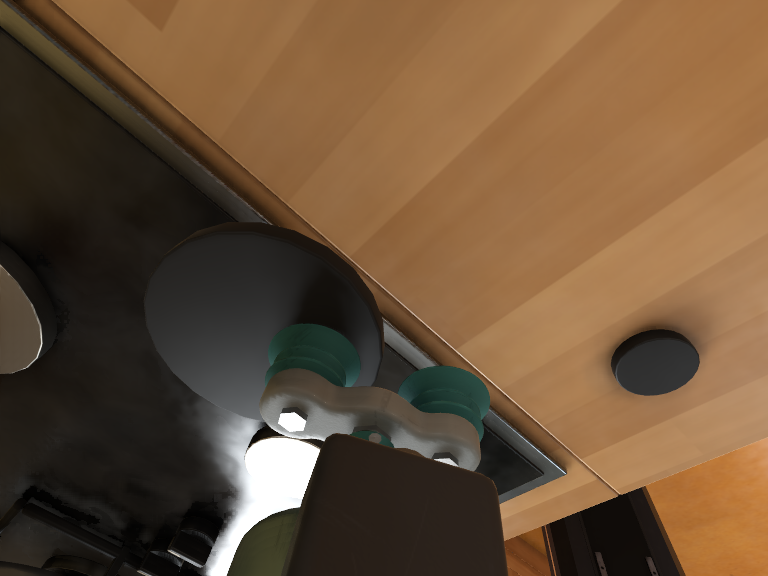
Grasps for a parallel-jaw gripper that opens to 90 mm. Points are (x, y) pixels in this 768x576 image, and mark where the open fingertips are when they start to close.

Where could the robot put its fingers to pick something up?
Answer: [[594, 383], [715, 333]]

